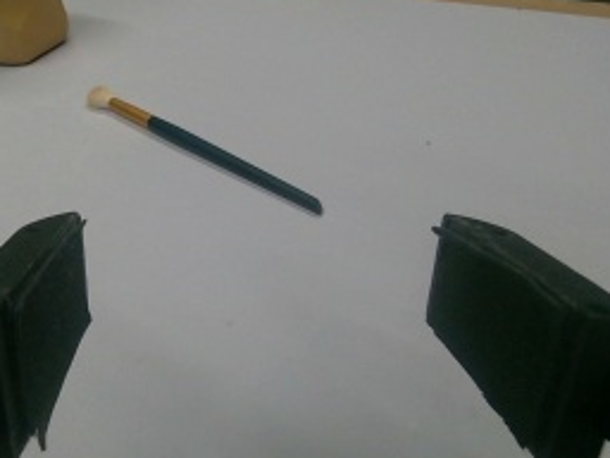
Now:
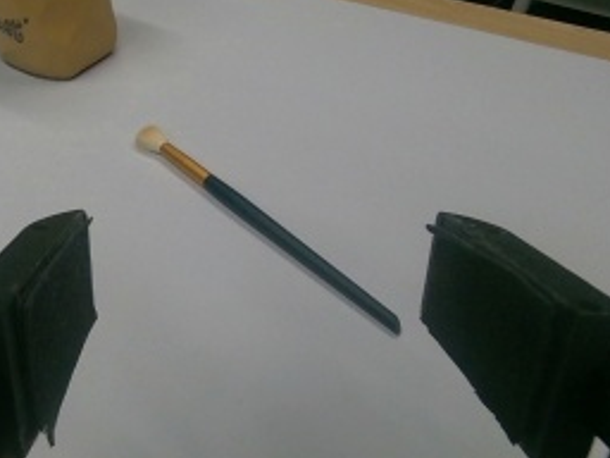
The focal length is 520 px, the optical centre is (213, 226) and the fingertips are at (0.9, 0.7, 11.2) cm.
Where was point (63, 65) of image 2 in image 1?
[19, 50]
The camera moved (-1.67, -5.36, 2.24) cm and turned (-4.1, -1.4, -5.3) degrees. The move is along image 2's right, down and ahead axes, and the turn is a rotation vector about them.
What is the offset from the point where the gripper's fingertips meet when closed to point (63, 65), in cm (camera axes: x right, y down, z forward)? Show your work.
In image 1: (19, 50)
Lens distortion: small
Without the rotation = (19, 50) rotated by (4.1, 1.4, 5.3) degrees = (47, -8)
Shift in y = -8 − 65 = -73 px
Pixels from centre = -8 − 226 = -234 px
Depth = (focal length × move down − pixels from centre × move ahead) ÷ shift = (520 × (-5.36) − (-234) × 2.24) ÷ (-73) = (-2787.2 − (-524.16)) ÷ (-73) = -2263.04 ÷ (-73) = 31.0 cm
Right of the camera = (x − centre x) × depth ÷ focal length = (63 − 213) × 31.0 ÷ 520 = -8.9 cm
Down from the camera = (y − centre y) × depth ÷ focal length = (65 − 226) × 31.0 ÷ 520 = -9.6 cm
Offset = (right, down, depth) − fingertips = (-8.9, -9.6, 31.0) − (0.9, 0.7, 11.2) = (-9.8, -10.3, 19.8) cm
Would the fingertips close on that exact spot? no
